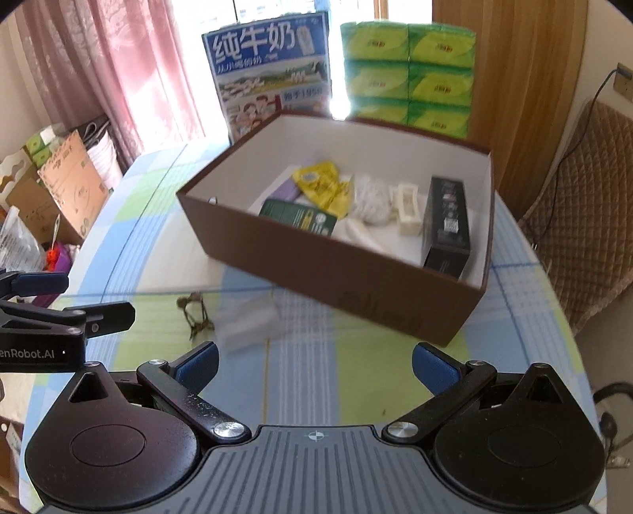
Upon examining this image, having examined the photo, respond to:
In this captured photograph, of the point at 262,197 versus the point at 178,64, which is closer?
the point at 262,197

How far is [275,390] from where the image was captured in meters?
0.287

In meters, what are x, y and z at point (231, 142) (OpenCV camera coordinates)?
(-0.169, -0.260, 0.535)

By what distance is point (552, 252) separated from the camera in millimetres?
682

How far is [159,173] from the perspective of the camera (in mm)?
574

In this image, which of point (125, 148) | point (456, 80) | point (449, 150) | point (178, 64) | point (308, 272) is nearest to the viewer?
point (308, 272)

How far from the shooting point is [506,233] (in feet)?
1.253

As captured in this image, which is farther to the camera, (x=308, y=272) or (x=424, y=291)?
(x=308, y=272)

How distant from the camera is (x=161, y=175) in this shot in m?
0.567

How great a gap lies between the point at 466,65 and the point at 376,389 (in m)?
0.571

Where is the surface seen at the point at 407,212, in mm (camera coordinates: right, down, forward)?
(126, -82, 384)

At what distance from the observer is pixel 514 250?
1.183 ft

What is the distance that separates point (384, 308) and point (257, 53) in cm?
46.8

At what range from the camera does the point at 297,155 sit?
1.627ft

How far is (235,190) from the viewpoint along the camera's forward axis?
1.342 ft

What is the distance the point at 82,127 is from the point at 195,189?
136.6 centimetres

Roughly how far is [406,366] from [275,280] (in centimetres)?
18.4

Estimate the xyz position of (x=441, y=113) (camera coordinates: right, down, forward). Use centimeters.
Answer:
(25.7, -32.3, 49.7)

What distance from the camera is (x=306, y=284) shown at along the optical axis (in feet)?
1.069

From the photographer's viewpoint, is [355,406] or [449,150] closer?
[355,406]

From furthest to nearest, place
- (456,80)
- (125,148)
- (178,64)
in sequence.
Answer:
(125,148) → (178,64) → (456,80)

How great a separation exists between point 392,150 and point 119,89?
150.2 centimetres

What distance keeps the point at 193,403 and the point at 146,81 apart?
162.9 centimetres
